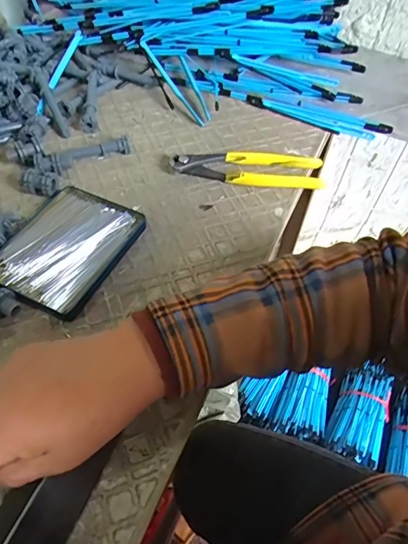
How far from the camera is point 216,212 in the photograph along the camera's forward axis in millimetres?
443

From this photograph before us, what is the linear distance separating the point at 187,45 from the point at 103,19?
11.7cm

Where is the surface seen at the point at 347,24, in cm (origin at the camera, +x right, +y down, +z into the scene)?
(20.9, -36.1, 63.8)

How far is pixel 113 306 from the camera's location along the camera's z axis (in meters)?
0.371

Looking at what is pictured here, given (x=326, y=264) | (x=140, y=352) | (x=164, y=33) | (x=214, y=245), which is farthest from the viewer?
(x=164, y=33)

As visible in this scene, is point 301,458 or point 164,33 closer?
point 301,458

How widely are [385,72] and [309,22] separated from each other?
13.1 cm

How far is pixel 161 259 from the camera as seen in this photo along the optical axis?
0.404 metres

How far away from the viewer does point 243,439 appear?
54.2cm

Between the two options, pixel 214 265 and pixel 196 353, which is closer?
pixel 196 353

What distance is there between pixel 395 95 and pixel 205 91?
263 mm

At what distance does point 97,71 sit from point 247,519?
596 mm

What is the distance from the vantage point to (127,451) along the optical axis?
0.300 m

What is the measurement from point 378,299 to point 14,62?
1.711 ft

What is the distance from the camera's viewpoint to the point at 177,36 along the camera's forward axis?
0.573 m

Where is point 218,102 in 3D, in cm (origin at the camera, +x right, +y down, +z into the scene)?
(1.8, -21.1, 54.4)

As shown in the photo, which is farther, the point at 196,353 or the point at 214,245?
the point at 214,245

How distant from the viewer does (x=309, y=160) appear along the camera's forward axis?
47.6 cm

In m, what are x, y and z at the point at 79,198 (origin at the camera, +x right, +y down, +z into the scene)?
(-0.125, -0.073, 0.436)

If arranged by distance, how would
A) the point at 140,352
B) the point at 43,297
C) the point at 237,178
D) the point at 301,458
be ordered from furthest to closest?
1. the point at 301,458
2. the point at 237,178
3. the point at 43,297
4. the point at 140,352

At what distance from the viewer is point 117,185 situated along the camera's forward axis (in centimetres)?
45.9

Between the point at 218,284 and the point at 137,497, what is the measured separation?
0.152m

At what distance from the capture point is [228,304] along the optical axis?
26.5cm
